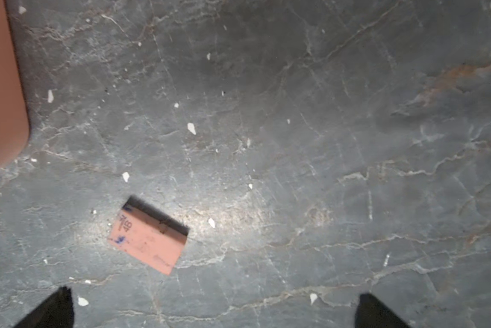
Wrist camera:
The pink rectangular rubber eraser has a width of 1.8 inches.
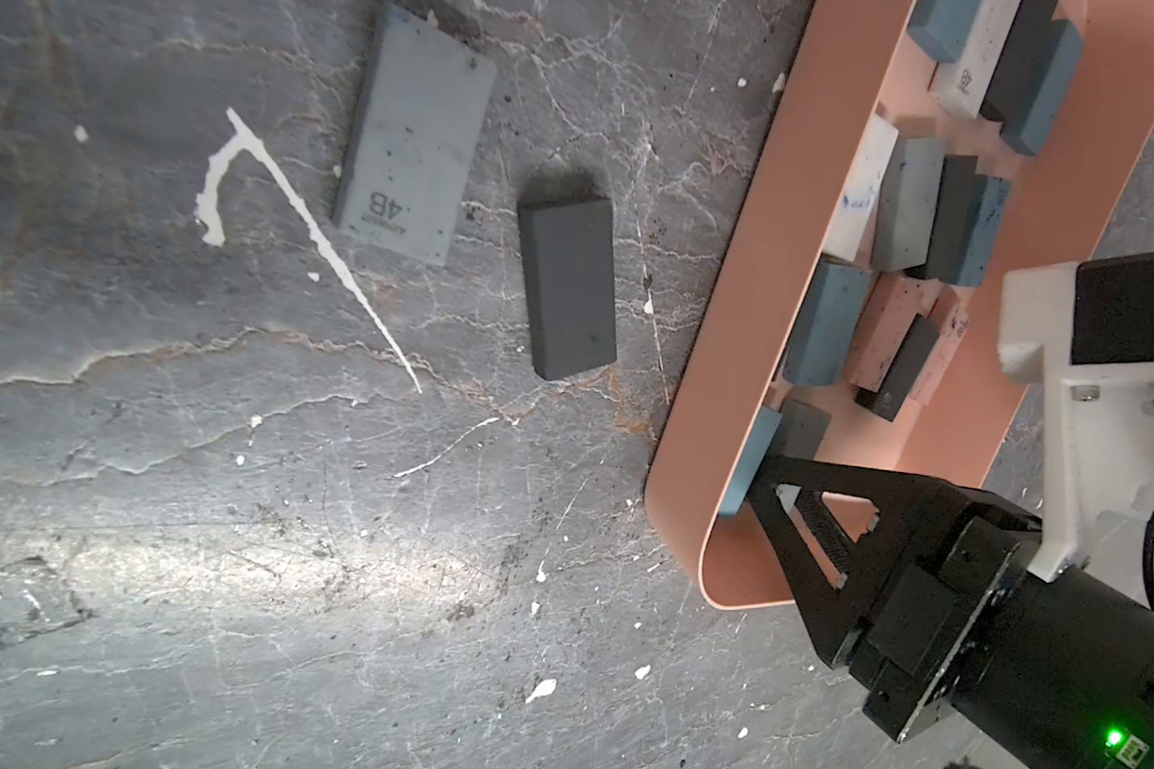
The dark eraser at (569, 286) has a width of 1.0 inches.
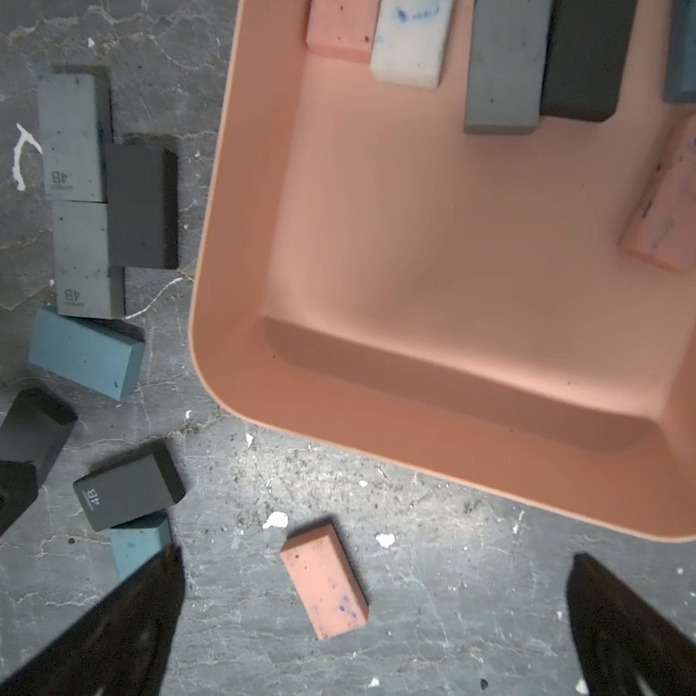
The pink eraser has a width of 1.1 inches.
